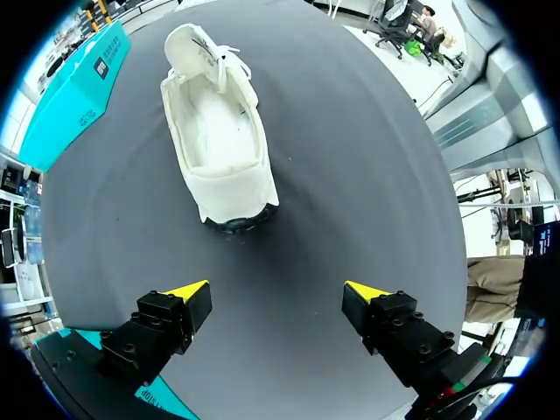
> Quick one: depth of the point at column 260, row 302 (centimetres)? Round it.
20 cm.
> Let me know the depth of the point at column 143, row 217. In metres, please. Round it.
0.19 m.
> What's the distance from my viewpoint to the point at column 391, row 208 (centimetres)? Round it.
23 cm.
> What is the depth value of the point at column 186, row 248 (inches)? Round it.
8 in.
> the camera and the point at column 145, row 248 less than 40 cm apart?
Yes.
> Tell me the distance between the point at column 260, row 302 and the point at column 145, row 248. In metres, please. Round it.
0.16 m.
